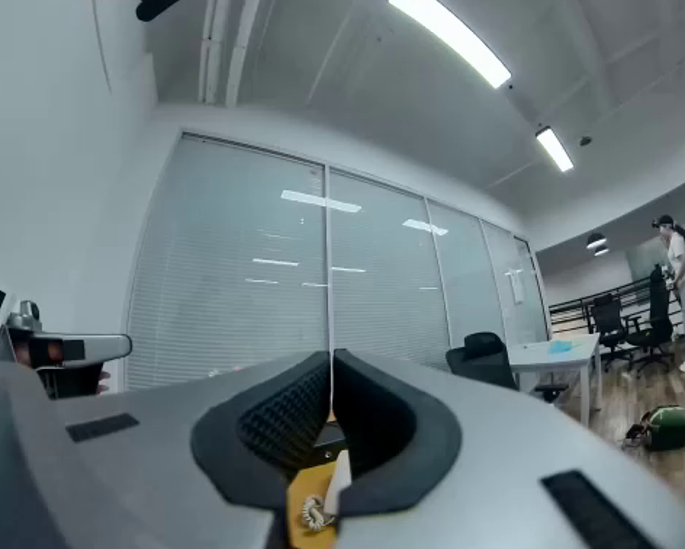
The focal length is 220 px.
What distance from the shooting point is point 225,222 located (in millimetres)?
1137

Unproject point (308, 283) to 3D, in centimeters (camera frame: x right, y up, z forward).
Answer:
(-20.3, -5.9, 130.7)

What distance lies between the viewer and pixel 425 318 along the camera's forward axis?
5.624 feet

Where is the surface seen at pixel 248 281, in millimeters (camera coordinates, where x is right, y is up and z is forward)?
(-510, -44, 1143)

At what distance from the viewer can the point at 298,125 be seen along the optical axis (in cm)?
156.0

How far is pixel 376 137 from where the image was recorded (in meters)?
2.02

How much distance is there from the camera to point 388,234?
1721mm

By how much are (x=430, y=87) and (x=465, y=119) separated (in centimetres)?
74.3

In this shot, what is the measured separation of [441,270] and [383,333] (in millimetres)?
891

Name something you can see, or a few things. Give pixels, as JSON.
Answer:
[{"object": "coiled cord", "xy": [309, 511]}]

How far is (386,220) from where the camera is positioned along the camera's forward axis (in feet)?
5.76

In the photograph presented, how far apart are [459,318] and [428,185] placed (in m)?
1.44

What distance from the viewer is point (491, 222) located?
9.202 feet

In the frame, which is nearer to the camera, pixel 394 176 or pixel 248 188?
pixel 248 188

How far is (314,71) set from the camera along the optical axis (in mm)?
1570

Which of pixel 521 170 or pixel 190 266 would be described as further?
pixel 521 170

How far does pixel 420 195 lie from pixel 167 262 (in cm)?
216.1

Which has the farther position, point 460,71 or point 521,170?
point 521,170
